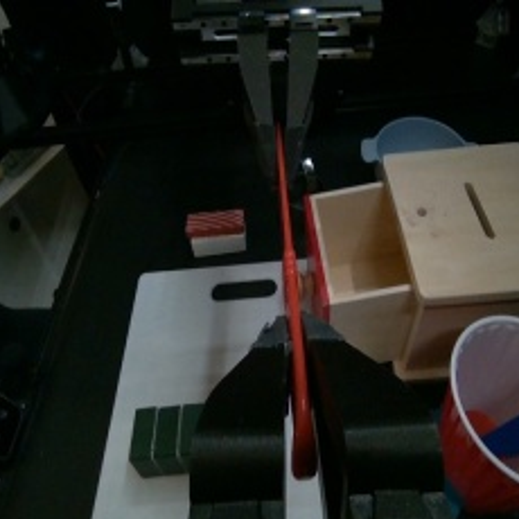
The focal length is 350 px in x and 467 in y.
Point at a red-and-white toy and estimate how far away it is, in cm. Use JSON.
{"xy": [217, 231], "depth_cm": 43.3}
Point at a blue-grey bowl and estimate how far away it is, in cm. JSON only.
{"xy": [411, 141], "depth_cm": 52.0}
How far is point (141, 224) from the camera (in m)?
0.481
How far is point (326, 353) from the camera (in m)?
0.102
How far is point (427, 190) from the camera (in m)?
0.348
